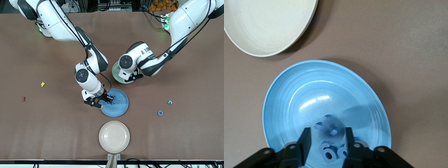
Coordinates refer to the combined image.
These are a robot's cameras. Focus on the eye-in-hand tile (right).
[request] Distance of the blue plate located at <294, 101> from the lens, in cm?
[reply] 22.2 centimeters.
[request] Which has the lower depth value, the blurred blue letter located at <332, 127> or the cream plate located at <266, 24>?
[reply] The blurred blue letter.
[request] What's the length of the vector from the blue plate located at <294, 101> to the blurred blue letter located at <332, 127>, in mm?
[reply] 76 millimeters.
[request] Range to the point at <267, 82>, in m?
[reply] 0.250 meters.
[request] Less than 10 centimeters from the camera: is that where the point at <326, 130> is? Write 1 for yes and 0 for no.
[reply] 0
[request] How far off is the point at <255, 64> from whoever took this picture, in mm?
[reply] 256 millimeters.
